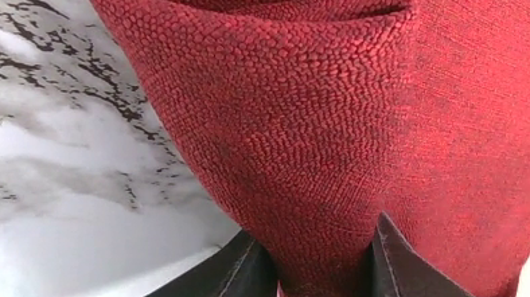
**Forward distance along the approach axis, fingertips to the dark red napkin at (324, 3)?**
Roughly 2.4 centimetres.

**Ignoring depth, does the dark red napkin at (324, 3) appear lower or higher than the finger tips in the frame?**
Higher.

